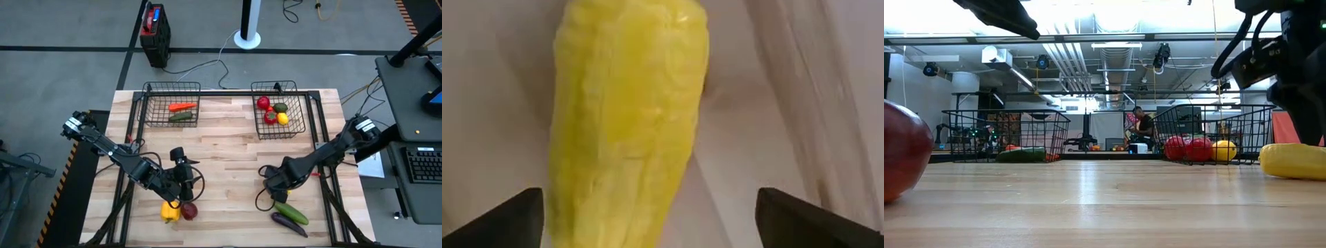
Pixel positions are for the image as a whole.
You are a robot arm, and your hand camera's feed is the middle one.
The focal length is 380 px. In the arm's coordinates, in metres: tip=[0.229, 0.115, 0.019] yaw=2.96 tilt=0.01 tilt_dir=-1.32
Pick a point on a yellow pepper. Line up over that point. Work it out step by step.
Yellow pepper: at (625, 147)
Going straight down, the gripper lands at: (658, 208)
Error right in the picture ≈ -0.010 m
Error up in the picture ≈ 0.024 m
Picture right, in the arm's axes = (cos(yaw), sin(yaw)) = (cos(2.96), sin(2.96)) = (-0.984, 0.181)
Picture up, in the arm's axes = (-sin(yaw), cos(yaw)) = (-0.181, -0.984)
Move = error right × picture right + error up × picture up = -0.010 × (-0.984, 0.181) + 0.024 × (-0.181, -0.984) = (0.005, -0.025) m
Goal = tip + move = (0.229, 0.115) + (0.005, -0.025) = (0.234, 0.090) m
Distance to move = √(0.005² + (-0.025)²) = 0.025 m
Lined up already (within 0.02 m)? 0.025 ≥ 0.02, so no
